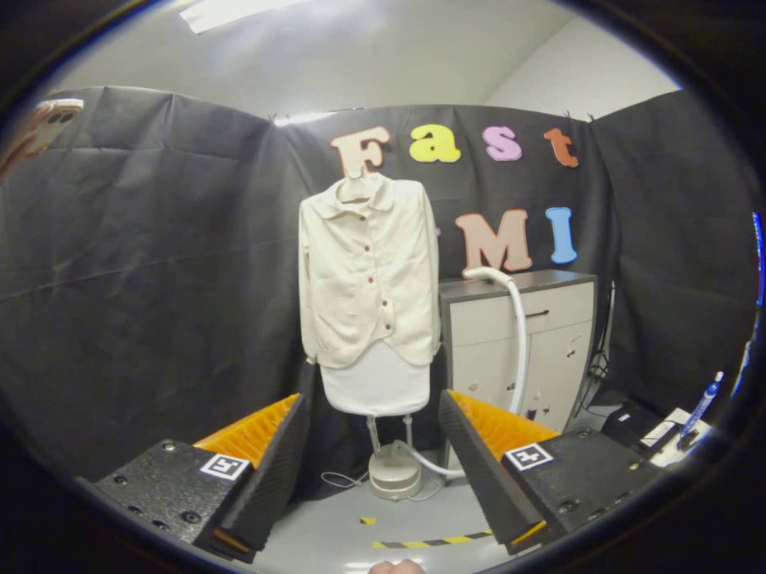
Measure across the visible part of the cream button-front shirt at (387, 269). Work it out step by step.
Real span ≈ 40.8 cm
Edges: (300, 272), (438, 268)
Apparent span = sqrt((438 - 300)^2 + (272 - 268)^2) = 138 px
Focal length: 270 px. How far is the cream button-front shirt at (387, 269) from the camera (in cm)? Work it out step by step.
Distance = focal length * real span / apparent span = 270 * 40.8 / 138 = 79.8 cm
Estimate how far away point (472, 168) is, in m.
1.027
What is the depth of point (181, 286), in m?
0.593
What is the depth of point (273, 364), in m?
0.827
